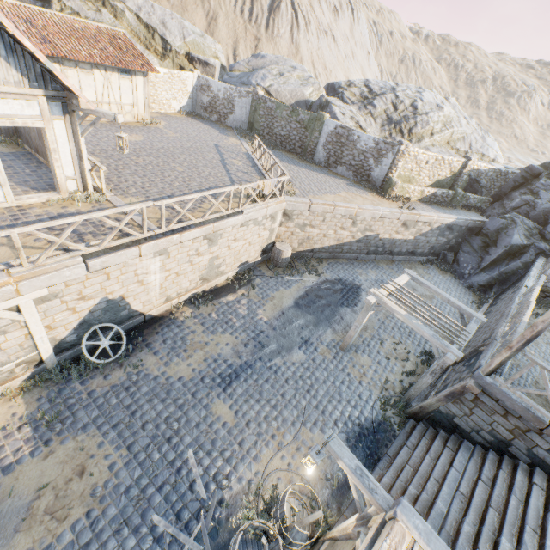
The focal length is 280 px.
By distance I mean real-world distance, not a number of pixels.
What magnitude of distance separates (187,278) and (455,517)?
34.0 ft

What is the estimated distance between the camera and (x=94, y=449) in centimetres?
678

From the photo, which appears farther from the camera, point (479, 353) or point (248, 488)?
point (479, 353)

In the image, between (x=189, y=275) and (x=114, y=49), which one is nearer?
(x=189, y=275)

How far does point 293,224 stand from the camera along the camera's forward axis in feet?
47.7

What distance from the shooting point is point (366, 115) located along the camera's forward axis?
77.2ft

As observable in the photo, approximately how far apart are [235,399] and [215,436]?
119cm

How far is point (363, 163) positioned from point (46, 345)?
1923 centimetres

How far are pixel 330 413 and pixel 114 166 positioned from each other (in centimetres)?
1326

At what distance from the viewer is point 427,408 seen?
28.6 ft

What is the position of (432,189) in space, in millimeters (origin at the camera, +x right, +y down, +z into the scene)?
(10967, -5947, 19125)

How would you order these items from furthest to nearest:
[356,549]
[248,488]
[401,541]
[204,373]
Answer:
1. [204,373]
2. [248,488]
3. [356,549]
4. [401,541]

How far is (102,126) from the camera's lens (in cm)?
1603

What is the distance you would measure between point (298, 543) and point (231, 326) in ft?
21.6

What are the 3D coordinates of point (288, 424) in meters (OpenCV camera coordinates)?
(0.41, 4.54, 8.37)

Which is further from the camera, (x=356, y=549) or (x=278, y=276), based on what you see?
(x=278, y=276)

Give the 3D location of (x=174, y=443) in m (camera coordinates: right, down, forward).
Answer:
(-2.66, 4.46, 7.29)

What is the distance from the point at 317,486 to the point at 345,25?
3503 inches

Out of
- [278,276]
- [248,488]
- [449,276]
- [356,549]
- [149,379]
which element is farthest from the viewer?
[449,276]

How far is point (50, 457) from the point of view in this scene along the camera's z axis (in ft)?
21.2

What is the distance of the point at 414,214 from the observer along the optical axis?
16.5 meters

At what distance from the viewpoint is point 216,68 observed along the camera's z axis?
78.7 feet

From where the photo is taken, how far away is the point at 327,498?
7.12 meters
